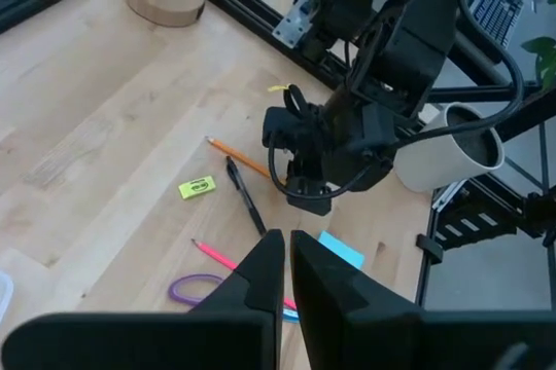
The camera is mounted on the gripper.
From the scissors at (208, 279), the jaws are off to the right as seen in the photo.
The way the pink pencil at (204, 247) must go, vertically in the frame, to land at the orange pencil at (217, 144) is up.
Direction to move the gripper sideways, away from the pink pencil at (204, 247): right.
